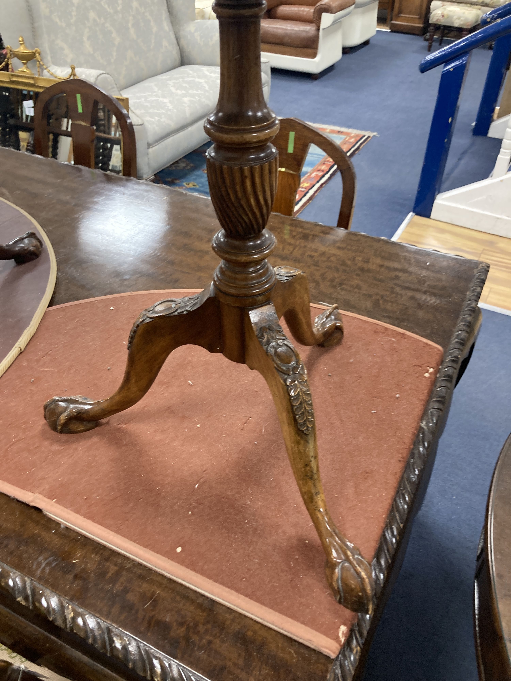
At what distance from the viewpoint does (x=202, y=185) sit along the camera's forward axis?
2.83 metres

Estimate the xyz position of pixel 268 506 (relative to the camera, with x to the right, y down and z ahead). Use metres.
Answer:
(0.01, 0.18, 0.60)

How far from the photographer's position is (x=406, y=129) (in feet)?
12.0

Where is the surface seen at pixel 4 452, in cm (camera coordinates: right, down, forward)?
(-31, 14, 66)

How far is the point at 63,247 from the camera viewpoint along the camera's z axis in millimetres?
1031

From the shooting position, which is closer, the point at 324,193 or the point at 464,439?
the point at 464,439

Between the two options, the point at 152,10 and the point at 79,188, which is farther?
the point at 152,10

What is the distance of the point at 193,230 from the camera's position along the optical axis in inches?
42.4

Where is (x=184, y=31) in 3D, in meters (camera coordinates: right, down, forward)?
(-0.44, -1.90, 3.33)

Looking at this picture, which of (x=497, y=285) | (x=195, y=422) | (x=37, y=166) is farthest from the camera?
(x=497, y=285)

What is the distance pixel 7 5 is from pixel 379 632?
108 inches

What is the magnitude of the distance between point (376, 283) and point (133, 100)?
7.60ft

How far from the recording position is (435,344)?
0.81m

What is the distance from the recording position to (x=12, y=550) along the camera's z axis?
56 centimetres

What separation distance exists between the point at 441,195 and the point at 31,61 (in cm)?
200

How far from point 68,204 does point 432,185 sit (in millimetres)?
1878

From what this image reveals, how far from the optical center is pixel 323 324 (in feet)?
2.62

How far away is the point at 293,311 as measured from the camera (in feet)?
2.38

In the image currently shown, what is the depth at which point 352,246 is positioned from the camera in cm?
104

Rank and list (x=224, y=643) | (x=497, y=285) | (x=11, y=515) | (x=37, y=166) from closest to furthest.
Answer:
(x=224, y=643) → (x=11, y=515) → (x=37, y=166) → (x=497, y=285)

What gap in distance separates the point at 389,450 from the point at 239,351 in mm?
220

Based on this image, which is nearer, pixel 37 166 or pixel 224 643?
pixel 224 643

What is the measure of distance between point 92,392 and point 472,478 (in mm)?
1098
